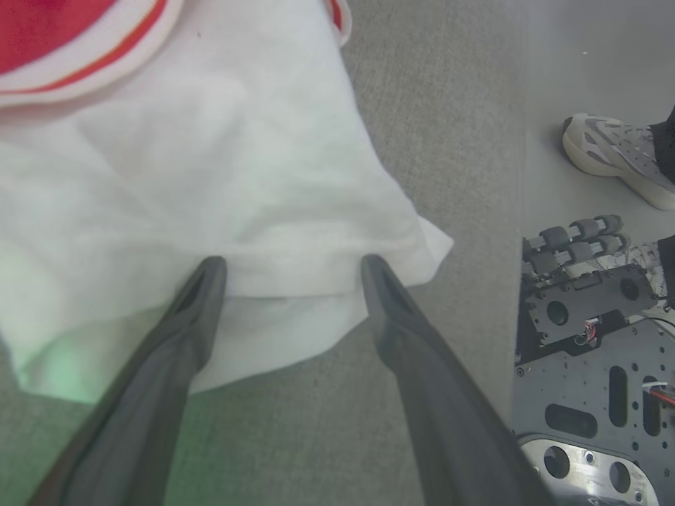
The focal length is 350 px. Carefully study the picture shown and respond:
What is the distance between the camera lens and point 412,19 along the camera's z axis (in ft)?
0.535

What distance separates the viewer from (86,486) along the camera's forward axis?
0.046m

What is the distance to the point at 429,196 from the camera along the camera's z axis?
139 mm

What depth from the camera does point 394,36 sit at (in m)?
0.157

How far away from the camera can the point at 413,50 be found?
0.518 feet

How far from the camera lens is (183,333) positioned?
0.231ft

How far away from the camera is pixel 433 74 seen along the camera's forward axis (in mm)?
158

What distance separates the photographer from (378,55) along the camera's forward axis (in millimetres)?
150
